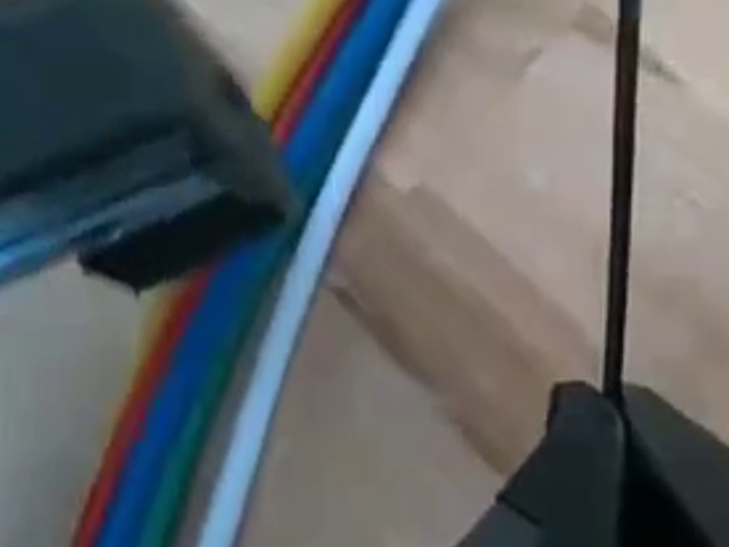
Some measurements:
<question>How far do you reckon the surface at 157,532 is from the surface at 3,136? Report lengths in cm.</question>
<answer>around 6.9 cm</answer>
<question>distance camera the surface at 3,136
Report lengths in cm.</question>
<answer>around 11.1 cm</answer>
<question>Find the distance between the surface at 170,85 and the camera. Report lengths in cm.</question>
<answer>around 10.9 cm</answer>
<question>From the camera's point of view, is the surface at 616,471 or the surface at 268,315 farther away?</question>
<answer>the surface at 268,315</answer>
<question>Distance between the surface at 207,498 and the surface at 616,471 please
Report lengths in cm.</question>
<answer>around 8.7 cm</answer>
<question>Compute the norm of the vector from the surface at 170,85 to the surface at 268,315. Report lengths in cm.</question>
<answer>around 5.4 cm</answer>
<question>How far away does the surface at 207,498 sit from the point where this was shot? Report lengths in cm.</question>
<answer>around 14.8 cm</answer>
<question>how far away is the surface at 188,336 from the camera in this shot
Report lengths in cm.</question>
<answer>around 15.4 cm</answer>
